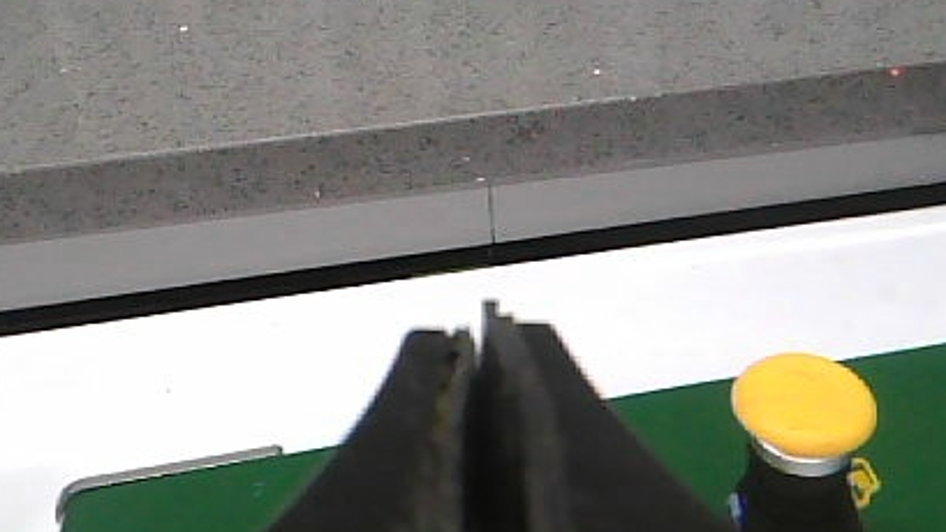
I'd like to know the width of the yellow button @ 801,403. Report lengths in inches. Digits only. 1.5
